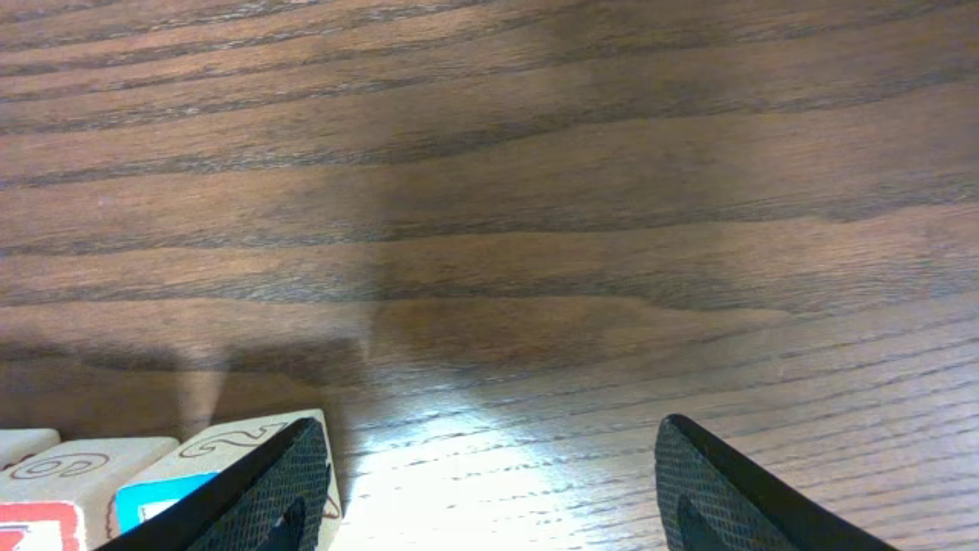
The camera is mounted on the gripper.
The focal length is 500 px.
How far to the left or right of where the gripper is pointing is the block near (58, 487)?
For the block near (58, 487): 8.2 cm left.
